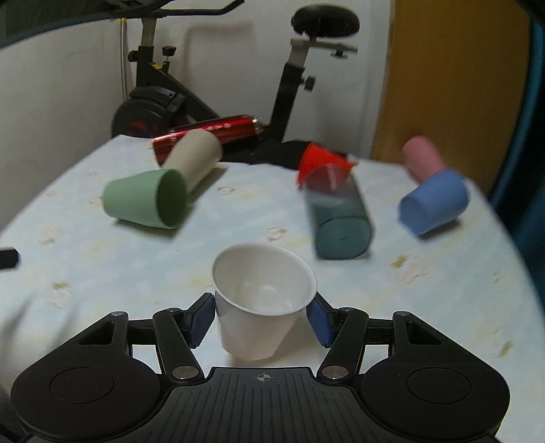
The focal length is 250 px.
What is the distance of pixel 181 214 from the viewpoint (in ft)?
0.992

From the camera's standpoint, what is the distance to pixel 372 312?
210mm

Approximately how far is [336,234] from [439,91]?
0.365 meters

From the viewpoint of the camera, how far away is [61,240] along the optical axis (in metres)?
0.280

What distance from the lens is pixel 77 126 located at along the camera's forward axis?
2.539 ft

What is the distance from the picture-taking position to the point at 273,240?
0.282 m

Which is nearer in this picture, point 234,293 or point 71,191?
point 234,293

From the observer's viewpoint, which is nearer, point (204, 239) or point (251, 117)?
point (204, 239)

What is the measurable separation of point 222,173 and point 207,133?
7.1 cm

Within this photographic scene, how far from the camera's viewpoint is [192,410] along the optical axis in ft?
0.139

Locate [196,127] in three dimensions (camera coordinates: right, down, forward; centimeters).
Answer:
(-12.0, -18.5, 39.3)

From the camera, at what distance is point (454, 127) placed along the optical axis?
1.159ft

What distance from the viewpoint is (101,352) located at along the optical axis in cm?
5.6

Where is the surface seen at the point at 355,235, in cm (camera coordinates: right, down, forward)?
(8.6, -0.1, 23.5)

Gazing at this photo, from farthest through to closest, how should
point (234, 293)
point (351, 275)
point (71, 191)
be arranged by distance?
point (71, 191) > point (351, 275) > point (234, 293)

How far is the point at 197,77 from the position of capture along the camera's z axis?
0.921 m

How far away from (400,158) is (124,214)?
483mm

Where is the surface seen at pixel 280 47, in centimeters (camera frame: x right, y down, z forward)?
(5.2, -71.8, 76.7)

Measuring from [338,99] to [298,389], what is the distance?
1.027 m

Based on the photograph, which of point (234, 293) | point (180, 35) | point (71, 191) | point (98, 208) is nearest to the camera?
point (234, 293)

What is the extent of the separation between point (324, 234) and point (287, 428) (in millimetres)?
206

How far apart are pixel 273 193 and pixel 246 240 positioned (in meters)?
0.100

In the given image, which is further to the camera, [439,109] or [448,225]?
[439,109]
